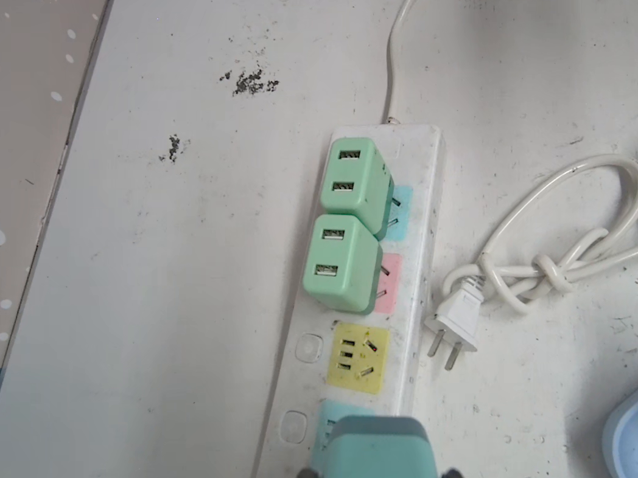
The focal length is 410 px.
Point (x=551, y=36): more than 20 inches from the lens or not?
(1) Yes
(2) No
(2) No
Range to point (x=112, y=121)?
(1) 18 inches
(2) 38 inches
(1) 18 inches
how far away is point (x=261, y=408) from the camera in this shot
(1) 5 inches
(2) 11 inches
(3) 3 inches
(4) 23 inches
(2) 11 inches
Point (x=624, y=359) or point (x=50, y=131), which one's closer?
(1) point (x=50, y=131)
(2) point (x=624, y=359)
(2) point (x=624, y=359)
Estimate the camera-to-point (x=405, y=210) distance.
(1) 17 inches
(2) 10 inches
(2) 10 inches
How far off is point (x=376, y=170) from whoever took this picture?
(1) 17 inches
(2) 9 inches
(2) 9 inches
